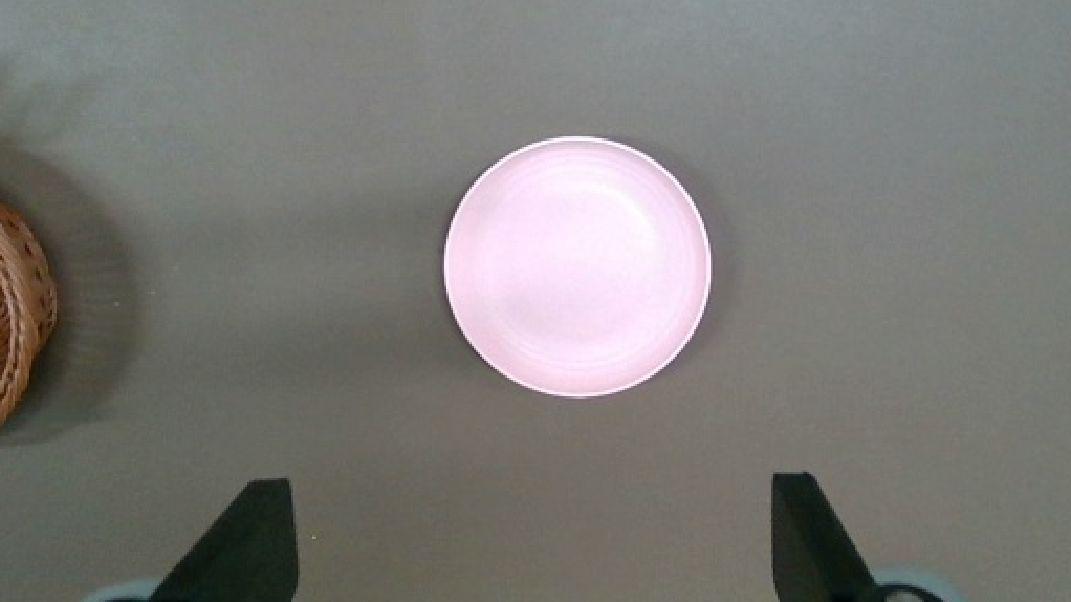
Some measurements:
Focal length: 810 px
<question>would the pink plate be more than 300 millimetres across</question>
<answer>nope</answer>
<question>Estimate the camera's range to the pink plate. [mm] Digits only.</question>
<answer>617</answer>
